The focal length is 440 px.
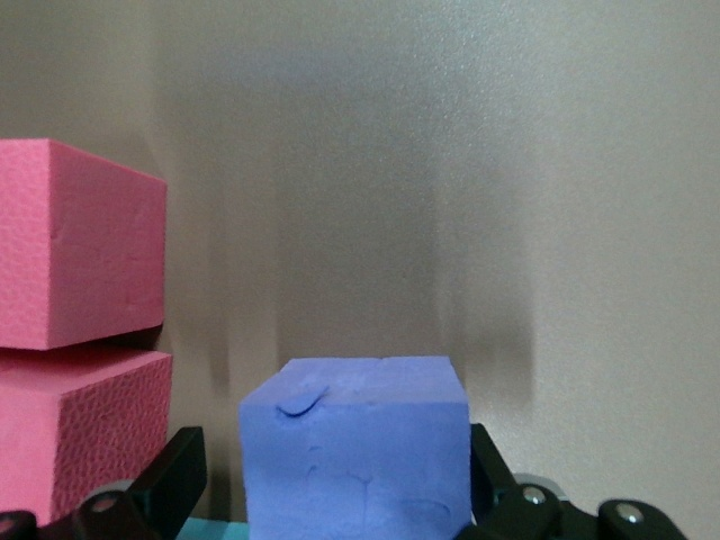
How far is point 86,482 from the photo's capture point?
0.137m

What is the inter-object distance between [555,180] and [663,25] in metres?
0.067

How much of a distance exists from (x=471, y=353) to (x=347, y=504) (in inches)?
3.17

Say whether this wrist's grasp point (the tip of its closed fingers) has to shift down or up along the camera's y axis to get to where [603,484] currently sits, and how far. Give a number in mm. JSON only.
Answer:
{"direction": "down", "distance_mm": 20}

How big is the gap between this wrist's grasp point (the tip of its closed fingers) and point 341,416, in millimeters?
64

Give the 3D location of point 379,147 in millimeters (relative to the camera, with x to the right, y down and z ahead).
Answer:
(7, -49, 171)

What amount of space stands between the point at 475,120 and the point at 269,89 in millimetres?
83

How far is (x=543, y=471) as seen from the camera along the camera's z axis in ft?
0.541

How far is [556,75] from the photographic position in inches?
6.41

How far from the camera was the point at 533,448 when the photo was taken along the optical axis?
0.542 feet

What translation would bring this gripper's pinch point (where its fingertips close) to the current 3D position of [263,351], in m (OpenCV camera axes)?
(-0.030, -0.027, 0.014)

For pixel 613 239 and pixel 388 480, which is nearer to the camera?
pixel 388 480

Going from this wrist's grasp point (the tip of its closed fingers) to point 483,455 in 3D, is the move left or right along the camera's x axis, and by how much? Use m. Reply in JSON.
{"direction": "right", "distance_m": 0.045}

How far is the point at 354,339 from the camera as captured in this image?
6.81 inches

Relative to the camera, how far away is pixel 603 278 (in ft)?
0.530

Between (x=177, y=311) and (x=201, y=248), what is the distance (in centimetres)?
2.9

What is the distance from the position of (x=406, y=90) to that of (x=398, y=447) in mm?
131

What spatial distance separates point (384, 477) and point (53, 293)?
4.13 inches

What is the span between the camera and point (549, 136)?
163 millimetres

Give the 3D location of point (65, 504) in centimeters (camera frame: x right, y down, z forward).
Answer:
(-8.8, 6.9, 12.9)

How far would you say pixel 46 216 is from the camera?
121mm

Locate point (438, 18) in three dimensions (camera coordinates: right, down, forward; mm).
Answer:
(29, -98, 168)

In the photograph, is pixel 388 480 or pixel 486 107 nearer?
pixel 388 480

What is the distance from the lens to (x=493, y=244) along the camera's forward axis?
0.166m
